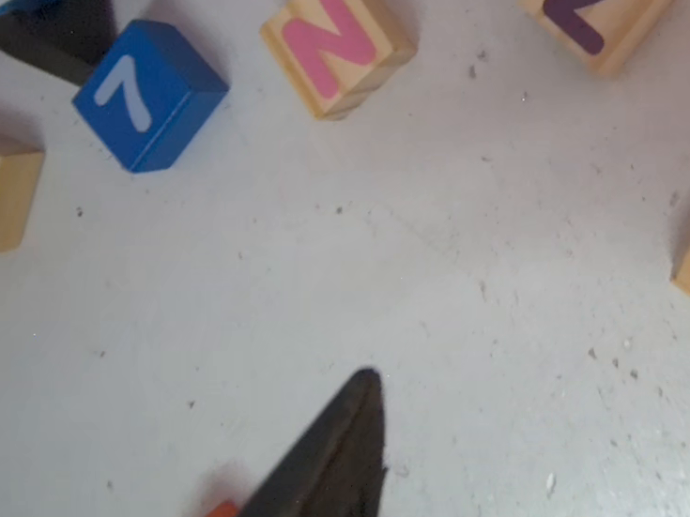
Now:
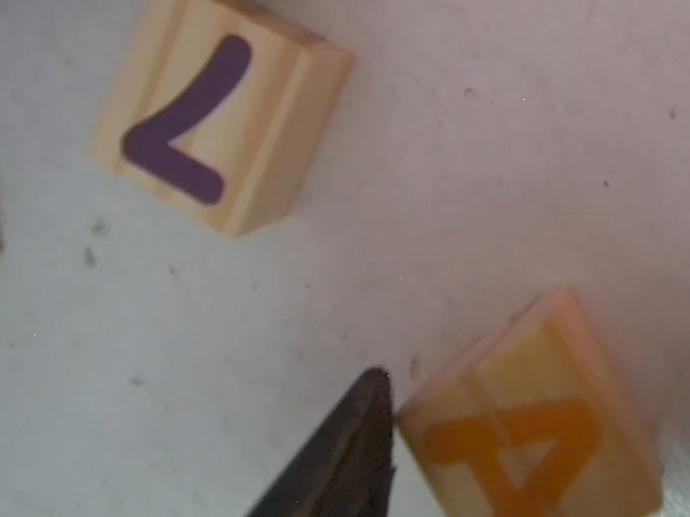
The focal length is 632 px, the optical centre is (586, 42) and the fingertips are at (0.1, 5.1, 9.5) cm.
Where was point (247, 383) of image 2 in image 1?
[559, 179]
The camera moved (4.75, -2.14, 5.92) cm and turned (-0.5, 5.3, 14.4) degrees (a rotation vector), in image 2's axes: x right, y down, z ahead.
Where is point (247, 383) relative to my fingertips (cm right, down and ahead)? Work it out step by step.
In image 1: (559, 179)
Lens distortion: small
Corrected for the turn = (559, 179) rotated by (0.5, -5.3, -14.4) degrees = (535, 184)
Shift in x = 535 - 247 = 288 px
Pixels from centre = 535 - 586 = -51 px
Depth = (focal length * move right - pixels from centre * move ahead) / shift = (632 * 4.75 - (-51) * 5.92) / 288 = (3002 - (-301.92)) / 288 = 3303.92 / 288 = 11.5 cm
Right of the camera ≈ -6.2 cm
Down from the camera ≈ 5.8 cm
Offset = (right, down, depth) - fingertips = (-6.2, 5.8, 11.5) - (0.1, 5.1, 9.5) = (-6.3, 0.7, 2.0) cm
Between the fingers? no
